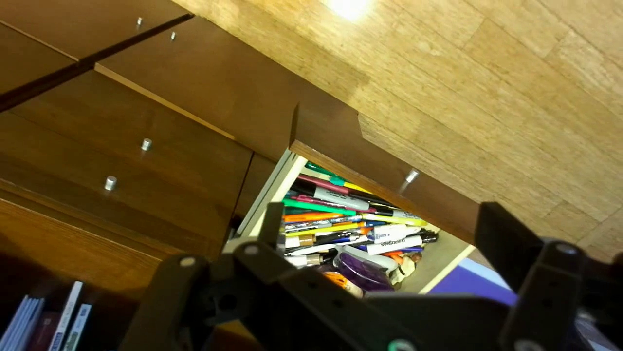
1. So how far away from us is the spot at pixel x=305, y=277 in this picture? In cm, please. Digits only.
9.5
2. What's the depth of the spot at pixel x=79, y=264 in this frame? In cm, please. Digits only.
47.6
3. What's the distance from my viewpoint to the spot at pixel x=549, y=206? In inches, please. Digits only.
76.5
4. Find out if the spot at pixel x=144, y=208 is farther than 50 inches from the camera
No
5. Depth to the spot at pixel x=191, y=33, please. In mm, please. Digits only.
1168
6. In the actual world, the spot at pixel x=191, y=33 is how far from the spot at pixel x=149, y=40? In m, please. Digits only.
0.258
